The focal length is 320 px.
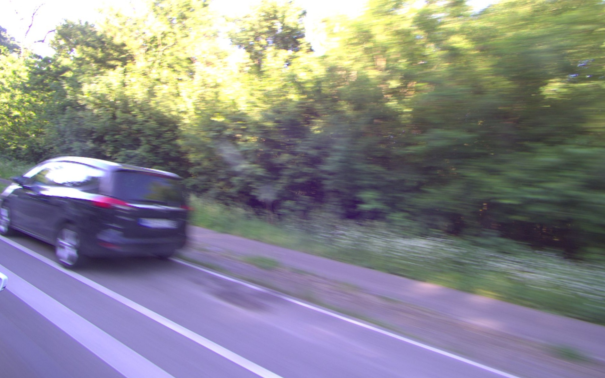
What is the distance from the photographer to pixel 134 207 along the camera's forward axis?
4.77 metres

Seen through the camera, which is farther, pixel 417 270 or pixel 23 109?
pixel 23 109

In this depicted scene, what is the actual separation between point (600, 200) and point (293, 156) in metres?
8.80

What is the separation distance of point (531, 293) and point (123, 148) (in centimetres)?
1824

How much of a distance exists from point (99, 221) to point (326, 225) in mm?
7560

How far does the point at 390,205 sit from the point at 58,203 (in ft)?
26.6

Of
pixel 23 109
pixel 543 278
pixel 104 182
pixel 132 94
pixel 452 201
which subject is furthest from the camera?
pixel 23 109

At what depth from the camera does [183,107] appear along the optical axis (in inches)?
651

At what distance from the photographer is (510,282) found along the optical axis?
6668mm

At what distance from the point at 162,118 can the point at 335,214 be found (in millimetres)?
11060

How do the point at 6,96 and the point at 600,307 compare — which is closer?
the point at 600,307

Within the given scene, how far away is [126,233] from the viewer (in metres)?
4.60

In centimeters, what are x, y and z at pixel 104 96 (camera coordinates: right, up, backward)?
(-1023, 461, -1657)

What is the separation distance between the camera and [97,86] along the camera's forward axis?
56.2 ft

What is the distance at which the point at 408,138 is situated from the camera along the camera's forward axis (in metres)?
10.2

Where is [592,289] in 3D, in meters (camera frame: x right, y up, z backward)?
(5.76, -1.92, -6.20)

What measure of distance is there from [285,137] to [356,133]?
4.68 metres

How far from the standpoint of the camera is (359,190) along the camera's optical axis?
989 cm

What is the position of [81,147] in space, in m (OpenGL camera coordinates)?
(-12.23, 2.19, -17.62)

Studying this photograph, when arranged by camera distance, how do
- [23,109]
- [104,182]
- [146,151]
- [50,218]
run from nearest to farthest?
1. [104,182]
2. [50,218]
3. [146,151]
4. [23,109]

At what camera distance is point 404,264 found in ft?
26.6

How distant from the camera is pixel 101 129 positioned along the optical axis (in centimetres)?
1643

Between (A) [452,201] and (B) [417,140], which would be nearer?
(A) [452,201]
